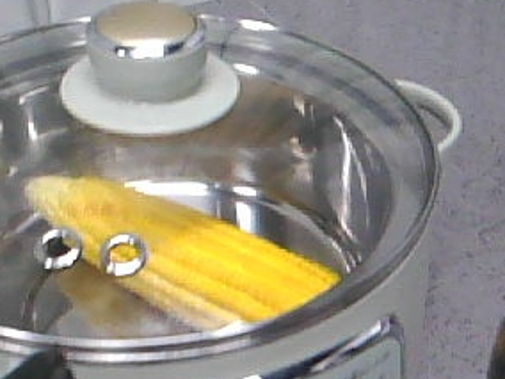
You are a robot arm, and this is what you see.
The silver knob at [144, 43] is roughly 1.7 inches across.
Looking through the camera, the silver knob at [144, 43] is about 12.5 inches away.
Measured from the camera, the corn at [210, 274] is 14.7 inches away.
